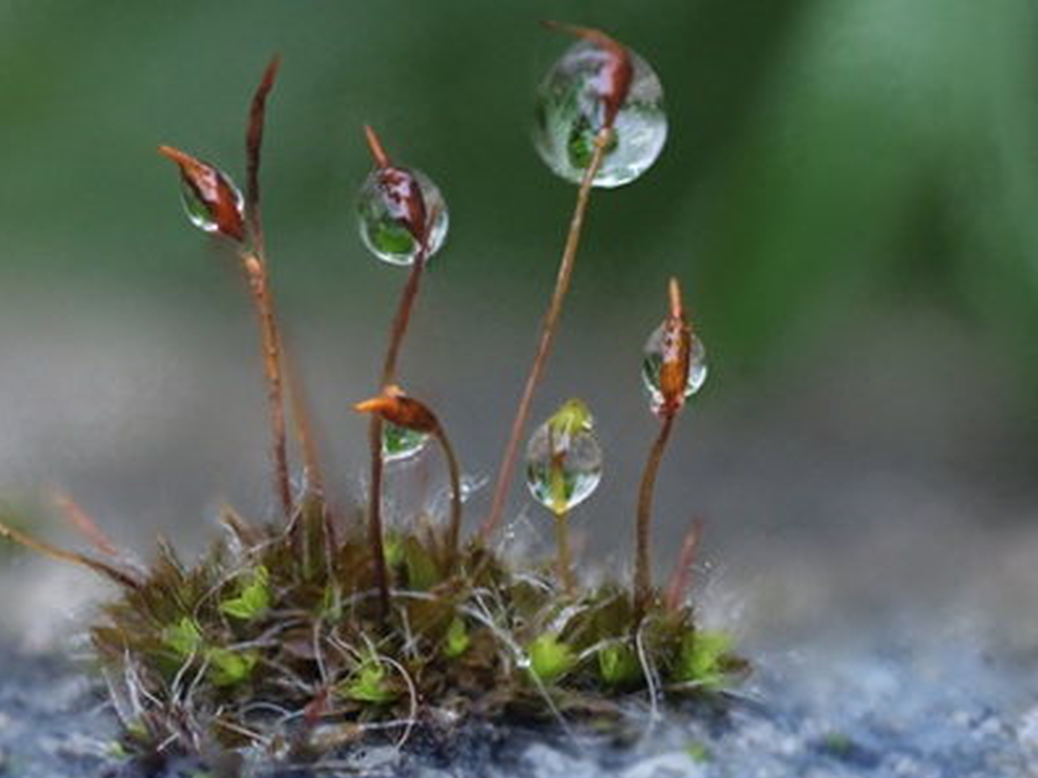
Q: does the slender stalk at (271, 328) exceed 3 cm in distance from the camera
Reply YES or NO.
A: YES
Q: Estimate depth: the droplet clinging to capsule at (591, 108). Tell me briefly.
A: Maybe 6.6 cm.
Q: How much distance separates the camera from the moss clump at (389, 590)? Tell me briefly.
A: Estimated at 6.8 cm.
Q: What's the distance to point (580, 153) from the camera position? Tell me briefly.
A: 6.7 cm.
